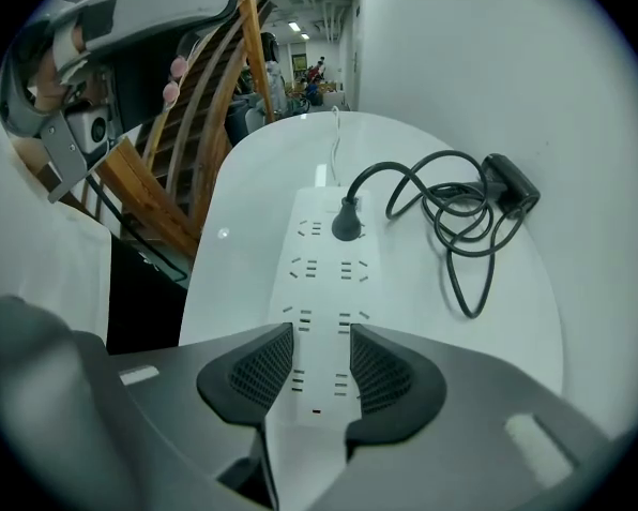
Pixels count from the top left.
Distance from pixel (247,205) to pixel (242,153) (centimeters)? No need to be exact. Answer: 19 centimeters
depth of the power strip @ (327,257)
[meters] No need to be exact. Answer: 0.13 meters
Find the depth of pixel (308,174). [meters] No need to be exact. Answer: 0.24 meters
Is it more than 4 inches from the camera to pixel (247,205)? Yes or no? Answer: yes
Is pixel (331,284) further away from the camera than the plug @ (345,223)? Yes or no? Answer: no
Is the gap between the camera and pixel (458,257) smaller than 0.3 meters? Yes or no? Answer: yes
